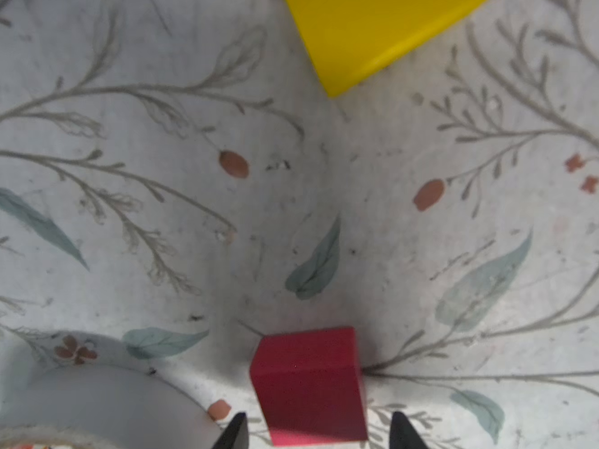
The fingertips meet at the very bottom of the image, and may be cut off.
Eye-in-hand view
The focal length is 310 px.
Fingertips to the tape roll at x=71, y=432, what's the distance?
Approximately 7.2 cm.
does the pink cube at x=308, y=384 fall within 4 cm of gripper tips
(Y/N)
Y.
